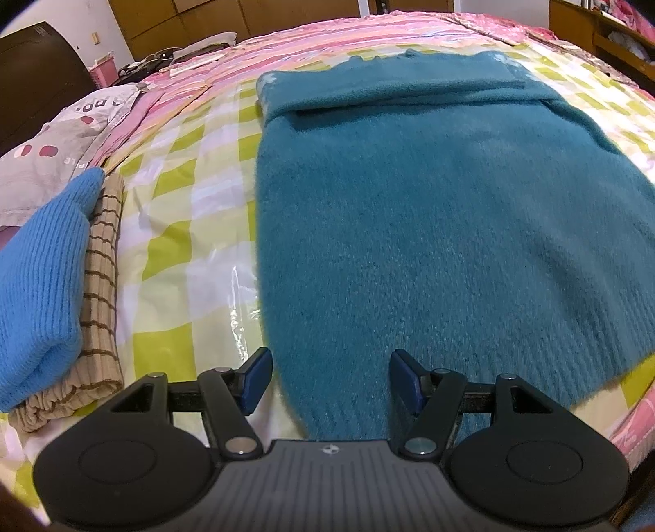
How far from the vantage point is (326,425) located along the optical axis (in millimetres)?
142

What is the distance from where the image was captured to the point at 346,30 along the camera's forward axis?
0.69m

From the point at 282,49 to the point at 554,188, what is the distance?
788mm

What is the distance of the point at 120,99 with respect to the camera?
0.52 m

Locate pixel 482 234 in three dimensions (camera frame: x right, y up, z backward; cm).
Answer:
(10.4, 3.4, -18.7)

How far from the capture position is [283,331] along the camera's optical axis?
0.564 ft

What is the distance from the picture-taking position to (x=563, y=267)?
6.38 inches

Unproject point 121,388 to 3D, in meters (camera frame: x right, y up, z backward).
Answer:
(-0.158, -0.079, -0.182)

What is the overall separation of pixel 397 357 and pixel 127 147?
22.86 inches

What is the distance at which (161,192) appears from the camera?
0.29m

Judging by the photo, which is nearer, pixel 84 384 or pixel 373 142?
pixel 84 384

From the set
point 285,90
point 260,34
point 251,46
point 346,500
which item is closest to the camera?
point 346,500

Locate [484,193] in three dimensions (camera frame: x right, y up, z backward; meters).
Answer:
(0.119, 0.070, -0.206)

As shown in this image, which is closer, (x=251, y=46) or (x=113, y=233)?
(x=113, y=233)

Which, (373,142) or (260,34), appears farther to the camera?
(260,34)

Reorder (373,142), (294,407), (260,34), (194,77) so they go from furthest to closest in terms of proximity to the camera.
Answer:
(260,34)
(194,77)
(373,142)
(294,407)

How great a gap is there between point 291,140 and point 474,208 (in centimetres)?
17.6

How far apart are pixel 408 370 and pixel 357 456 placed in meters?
0.06

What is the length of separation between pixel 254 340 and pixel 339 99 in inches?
9.78

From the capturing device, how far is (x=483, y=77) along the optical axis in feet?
0.93

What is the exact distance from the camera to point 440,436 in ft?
0.21

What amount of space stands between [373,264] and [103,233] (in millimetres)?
273

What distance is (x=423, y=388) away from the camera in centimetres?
9.8
